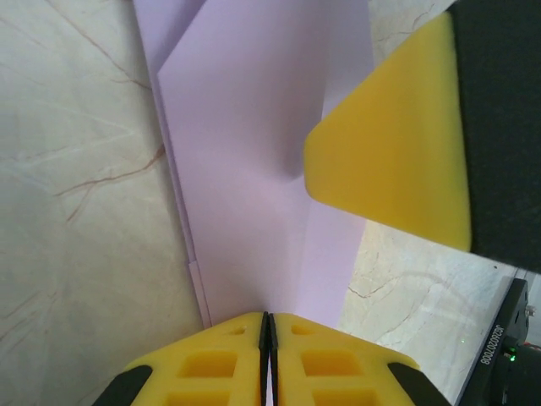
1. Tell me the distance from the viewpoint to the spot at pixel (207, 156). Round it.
8 cm.
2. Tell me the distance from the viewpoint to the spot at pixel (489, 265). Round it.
27 cm.
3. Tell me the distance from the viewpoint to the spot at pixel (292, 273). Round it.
11 cm.
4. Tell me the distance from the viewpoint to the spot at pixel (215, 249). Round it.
9 cm.
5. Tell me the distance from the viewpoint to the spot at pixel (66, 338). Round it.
6 cm.
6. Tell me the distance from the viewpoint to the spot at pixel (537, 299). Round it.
39 cm.
